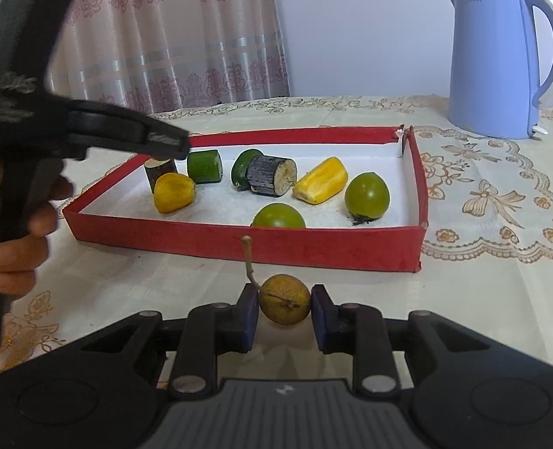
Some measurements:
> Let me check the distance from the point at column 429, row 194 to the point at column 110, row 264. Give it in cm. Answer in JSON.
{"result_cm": 28.6}
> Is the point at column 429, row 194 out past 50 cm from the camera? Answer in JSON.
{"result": false}
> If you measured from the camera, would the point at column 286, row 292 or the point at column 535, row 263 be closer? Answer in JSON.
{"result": "point at column 286, row 292"}
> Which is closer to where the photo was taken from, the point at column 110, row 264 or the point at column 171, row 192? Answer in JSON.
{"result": "point at column 110, row 264"}
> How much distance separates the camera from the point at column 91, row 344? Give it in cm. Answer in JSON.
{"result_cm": 6.8}
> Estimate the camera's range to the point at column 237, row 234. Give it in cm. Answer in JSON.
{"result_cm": 20.9}
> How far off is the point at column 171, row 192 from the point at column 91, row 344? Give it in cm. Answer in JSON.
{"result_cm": 24.2}
